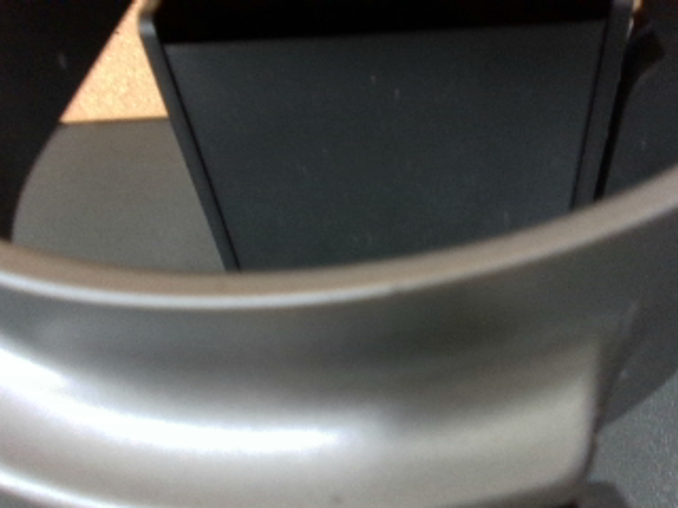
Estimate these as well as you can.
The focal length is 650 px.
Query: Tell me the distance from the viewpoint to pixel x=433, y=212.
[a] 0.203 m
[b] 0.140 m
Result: a
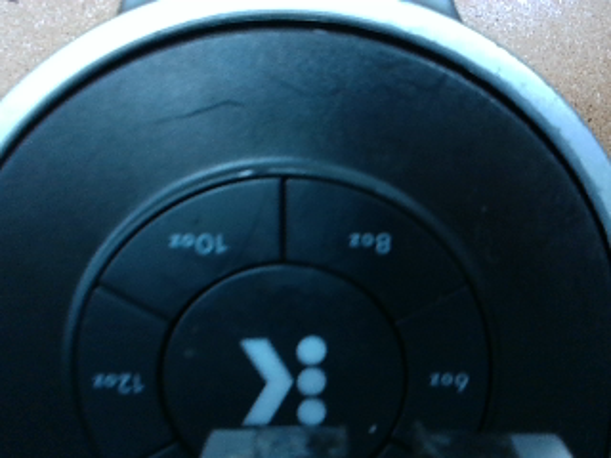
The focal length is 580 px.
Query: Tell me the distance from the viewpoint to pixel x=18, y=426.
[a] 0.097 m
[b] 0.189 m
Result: a
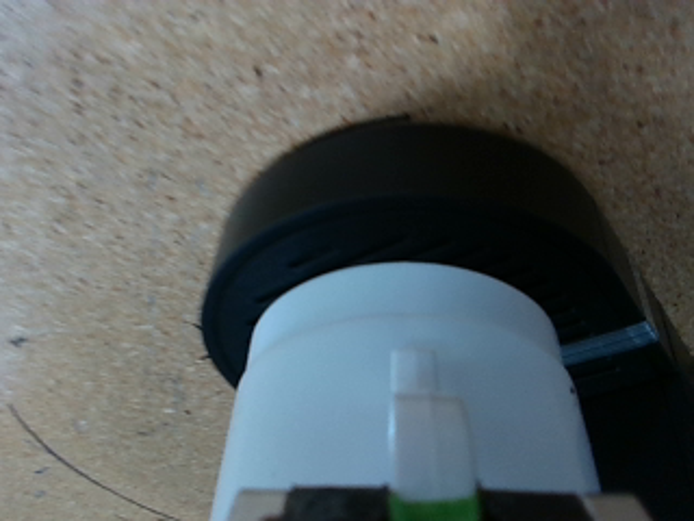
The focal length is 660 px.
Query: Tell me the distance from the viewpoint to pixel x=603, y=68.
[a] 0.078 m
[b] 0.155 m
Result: b
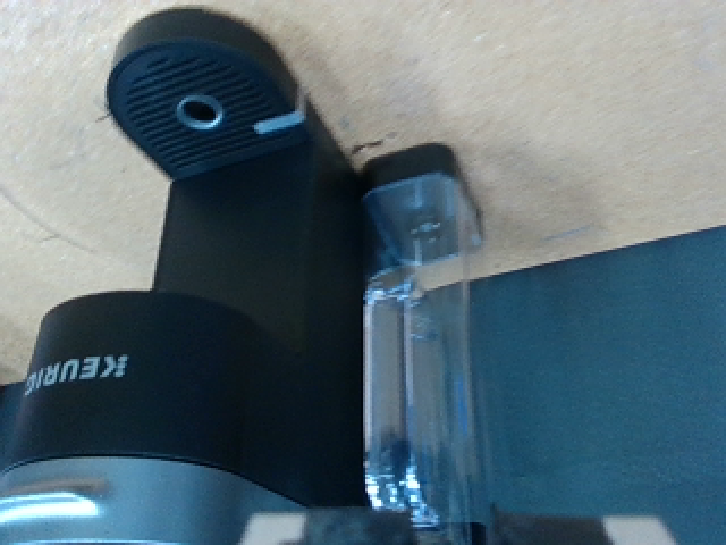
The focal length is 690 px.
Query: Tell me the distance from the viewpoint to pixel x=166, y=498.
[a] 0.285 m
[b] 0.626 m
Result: a
